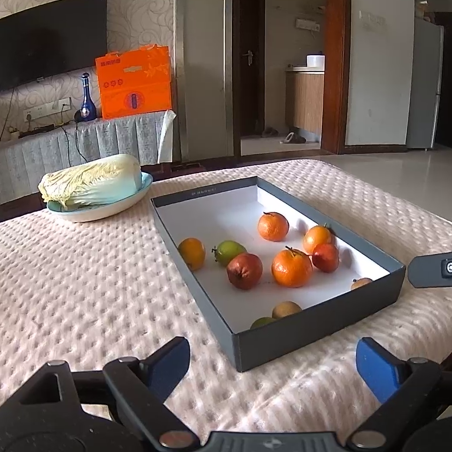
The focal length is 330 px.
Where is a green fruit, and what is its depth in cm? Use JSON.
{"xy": [227, 250], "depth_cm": 34.2}
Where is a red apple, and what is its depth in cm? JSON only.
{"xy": [244, 271], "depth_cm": 30.6}
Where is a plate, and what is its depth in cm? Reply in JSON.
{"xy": [94, 212], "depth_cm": 44.5}
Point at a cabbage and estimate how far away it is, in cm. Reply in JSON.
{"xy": [108, 179], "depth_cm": 47.4}
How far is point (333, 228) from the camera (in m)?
0.365
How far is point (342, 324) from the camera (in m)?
0.268
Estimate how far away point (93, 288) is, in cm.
32.3
